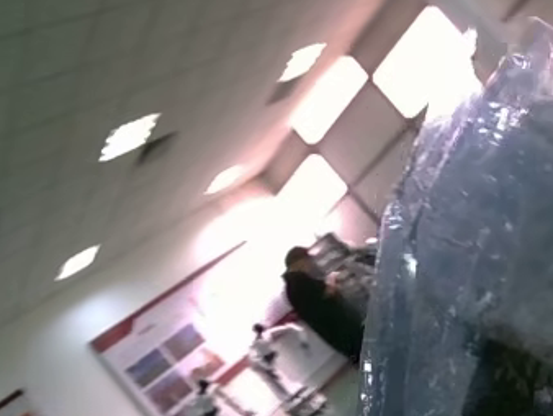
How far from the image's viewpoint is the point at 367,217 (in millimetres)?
9448

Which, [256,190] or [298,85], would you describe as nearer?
[298,85]

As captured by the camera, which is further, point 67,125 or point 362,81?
point 362,81

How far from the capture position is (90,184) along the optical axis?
681.6 centimetres

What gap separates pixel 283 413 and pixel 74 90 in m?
4.77

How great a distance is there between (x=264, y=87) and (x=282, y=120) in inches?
54.29

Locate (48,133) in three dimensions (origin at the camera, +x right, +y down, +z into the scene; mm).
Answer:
(-1854, -600, 5526)

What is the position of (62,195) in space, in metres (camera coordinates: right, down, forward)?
(-2.083, -0.109, 6.586)

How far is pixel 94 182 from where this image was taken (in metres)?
6.84

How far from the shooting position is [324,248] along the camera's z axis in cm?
878.2

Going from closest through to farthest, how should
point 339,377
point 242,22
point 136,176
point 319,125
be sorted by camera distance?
point 242,22 < point 136,176 < point 339,377 < point 319,125

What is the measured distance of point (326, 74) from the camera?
9134 millimetres

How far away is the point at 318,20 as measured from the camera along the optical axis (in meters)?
7.52

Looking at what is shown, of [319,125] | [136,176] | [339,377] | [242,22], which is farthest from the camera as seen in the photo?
[319,125]

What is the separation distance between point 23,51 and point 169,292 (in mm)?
4836

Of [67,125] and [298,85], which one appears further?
[298,85]

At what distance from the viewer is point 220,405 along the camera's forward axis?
7967mm

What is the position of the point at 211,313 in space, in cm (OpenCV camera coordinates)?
(-86.2, 144.0, 879.3)

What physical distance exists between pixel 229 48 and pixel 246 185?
3544 millimetres

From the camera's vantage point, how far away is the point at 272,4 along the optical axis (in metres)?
6.44

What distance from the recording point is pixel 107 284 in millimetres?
8746

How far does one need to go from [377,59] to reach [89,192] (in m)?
4.21

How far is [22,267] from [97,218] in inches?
37.72
